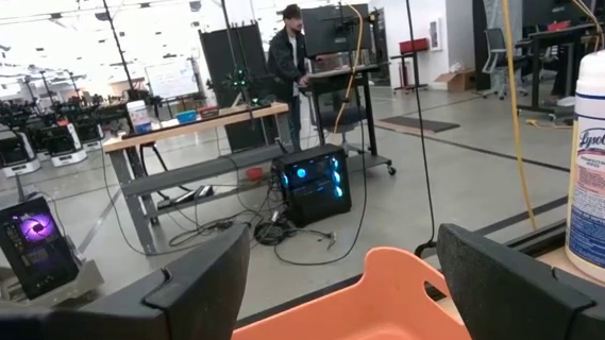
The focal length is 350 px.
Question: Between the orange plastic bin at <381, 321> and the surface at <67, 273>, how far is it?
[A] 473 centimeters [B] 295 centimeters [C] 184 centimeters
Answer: C

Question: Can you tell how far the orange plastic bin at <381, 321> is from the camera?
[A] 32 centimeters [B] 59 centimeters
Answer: A

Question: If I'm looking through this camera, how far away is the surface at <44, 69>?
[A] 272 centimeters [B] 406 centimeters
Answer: B

